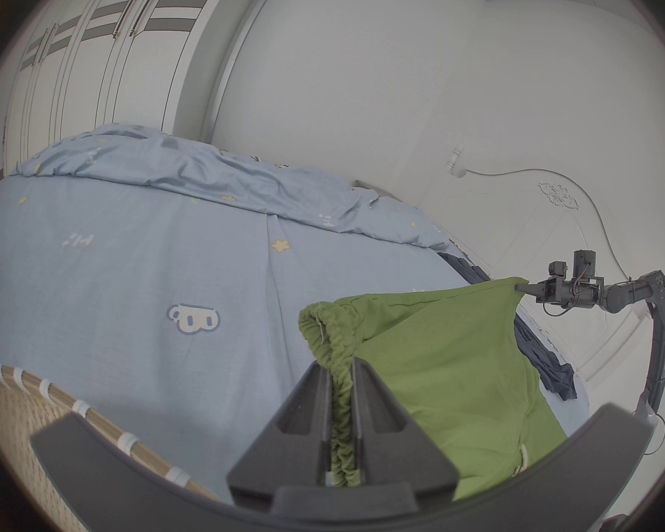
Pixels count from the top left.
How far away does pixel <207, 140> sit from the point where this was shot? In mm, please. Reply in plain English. 1006 millimeters.
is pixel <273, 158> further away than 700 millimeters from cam yes
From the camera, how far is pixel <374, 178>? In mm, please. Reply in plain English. That's 1578 millimeters.
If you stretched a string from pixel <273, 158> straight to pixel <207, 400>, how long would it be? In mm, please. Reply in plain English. It comes to 1456 millimeters.
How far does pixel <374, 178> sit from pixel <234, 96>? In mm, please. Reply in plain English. It comes to 1250 millimeters.
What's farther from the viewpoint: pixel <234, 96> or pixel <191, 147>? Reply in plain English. pixel <234, 96>
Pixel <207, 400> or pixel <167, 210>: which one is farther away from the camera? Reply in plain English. Pixel <167, 210> is the farther one.
